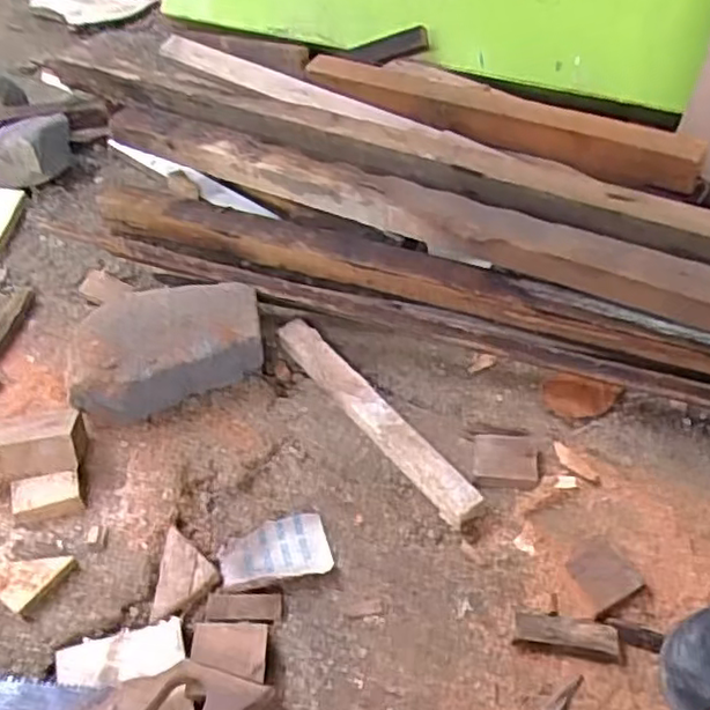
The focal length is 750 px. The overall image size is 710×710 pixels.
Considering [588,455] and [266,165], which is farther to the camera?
[266,165]

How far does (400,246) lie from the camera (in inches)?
35.47

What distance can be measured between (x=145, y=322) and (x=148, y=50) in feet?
2.547

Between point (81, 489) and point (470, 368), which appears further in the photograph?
point (470, 368)

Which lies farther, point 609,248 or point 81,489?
point 609,248

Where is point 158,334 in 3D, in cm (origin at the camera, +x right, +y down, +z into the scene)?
(-20.0, -2.1, 76.4)

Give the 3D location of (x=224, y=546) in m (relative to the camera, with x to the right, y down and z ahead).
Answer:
(-0.119, 0.176, 0.686)

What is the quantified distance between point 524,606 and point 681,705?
13.6 cm

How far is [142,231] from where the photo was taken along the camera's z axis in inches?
37.89

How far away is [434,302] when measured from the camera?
2.812ft

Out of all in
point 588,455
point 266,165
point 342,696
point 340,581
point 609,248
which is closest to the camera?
point 342,696

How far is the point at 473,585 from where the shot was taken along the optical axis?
0.655m

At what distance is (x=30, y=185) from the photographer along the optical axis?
1.027 m

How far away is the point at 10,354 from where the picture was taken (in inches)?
33.38

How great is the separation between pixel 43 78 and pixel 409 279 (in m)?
0.824

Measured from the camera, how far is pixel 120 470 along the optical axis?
0.739 metres

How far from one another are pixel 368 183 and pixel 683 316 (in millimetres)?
380

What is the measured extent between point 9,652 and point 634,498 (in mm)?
566

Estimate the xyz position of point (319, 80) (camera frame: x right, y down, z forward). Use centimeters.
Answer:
(-5.0, -38.6, 105.2)

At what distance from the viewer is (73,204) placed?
104.5cm

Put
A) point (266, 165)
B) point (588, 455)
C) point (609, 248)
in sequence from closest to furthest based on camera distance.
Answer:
1. point (588, 455)
2. point (609, 248)
3. point (266, 165)

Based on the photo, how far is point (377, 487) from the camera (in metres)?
0.726

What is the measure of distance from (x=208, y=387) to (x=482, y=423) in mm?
292
